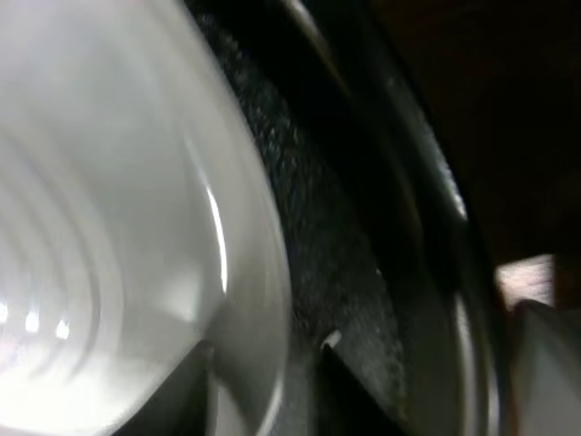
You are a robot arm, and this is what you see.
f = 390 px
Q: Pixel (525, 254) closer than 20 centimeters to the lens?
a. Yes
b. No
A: a.
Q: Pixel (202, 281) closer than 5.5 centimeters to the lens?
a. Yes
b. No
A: b.
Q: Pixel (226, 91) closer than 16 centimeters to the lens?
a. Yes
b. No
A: a.
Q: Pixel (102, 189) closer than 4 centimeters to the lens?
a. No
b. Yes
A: a.
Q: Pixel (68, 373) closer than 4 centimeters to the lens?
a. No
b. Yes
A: a.
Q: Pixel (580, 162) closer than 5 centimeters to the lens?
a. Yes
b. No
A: b.
